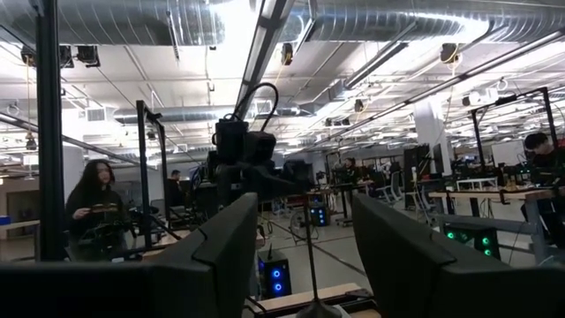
From the camera's point of view, is the spot at pixel (308, 62) or the spot at pixel (342, 98) farther away?
Answer:
spot at pixel (342, 98)
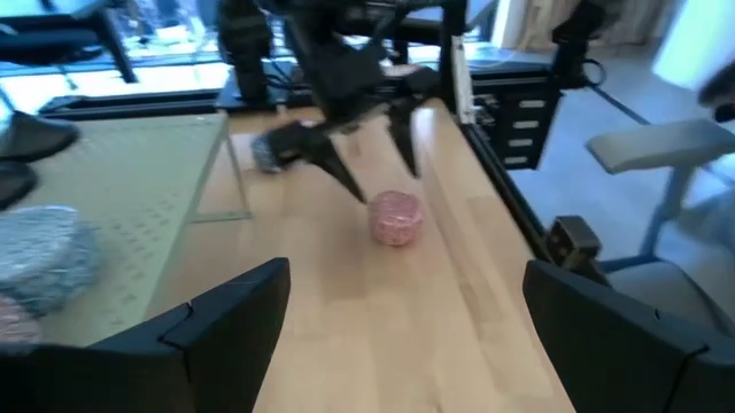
From the camera's point of view, is the spot at pixel (194, 337) or the spot at pixel (619, 38) farther away?
Answer:
spot at pixel (619, 38)
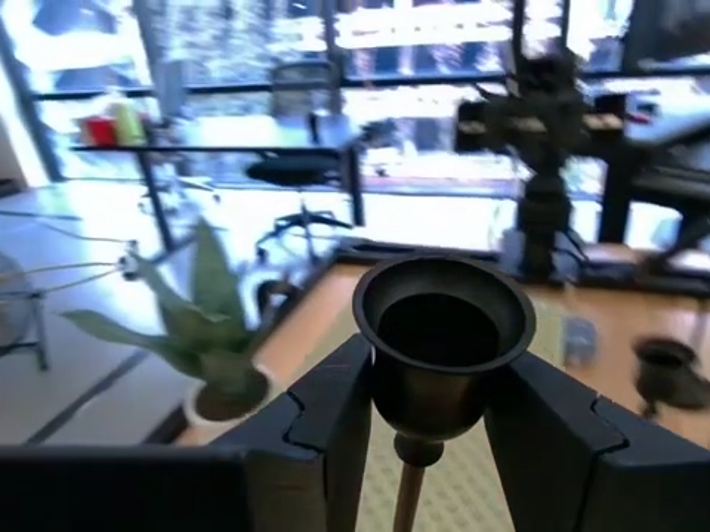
From the camera's point of view, is the spot at pixel (133, 50) or the spot at pixel (197, 132) farther away?
Answer:
spot at pixel (133, 50)
